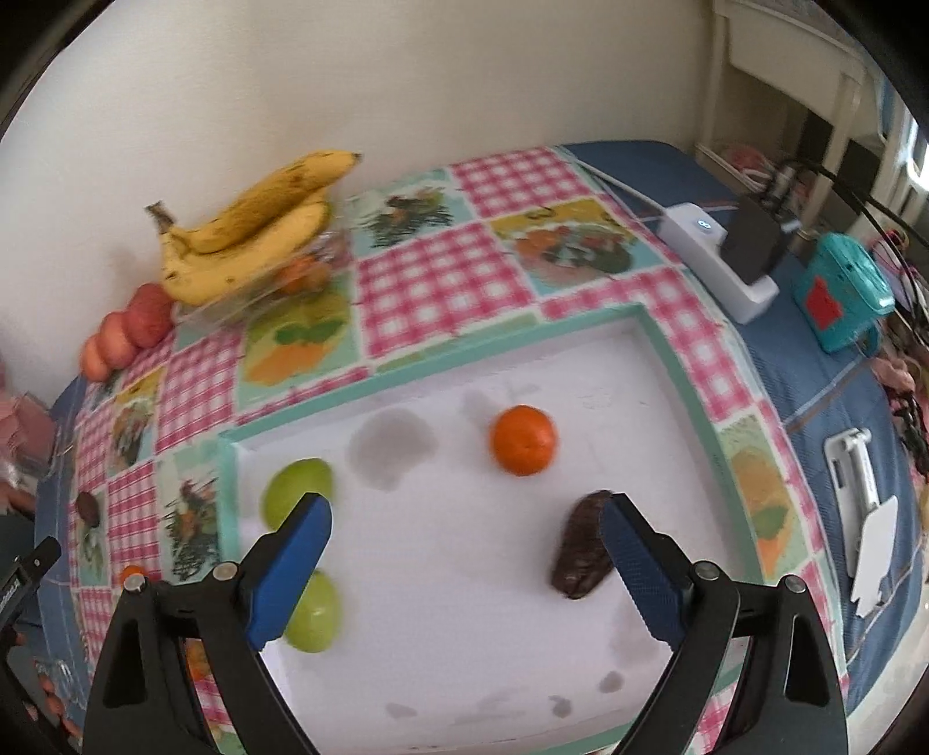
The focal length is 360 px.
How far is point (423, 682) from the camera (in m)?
0.147
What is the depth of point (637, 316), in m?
0.195
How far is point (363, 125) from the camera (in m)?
0.278
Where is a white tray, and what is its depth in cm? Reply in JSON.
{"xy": [456, 649], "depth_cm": 15.4}
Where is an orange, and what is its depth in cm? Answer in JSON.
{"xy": [524, 439], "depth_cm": 16.8}
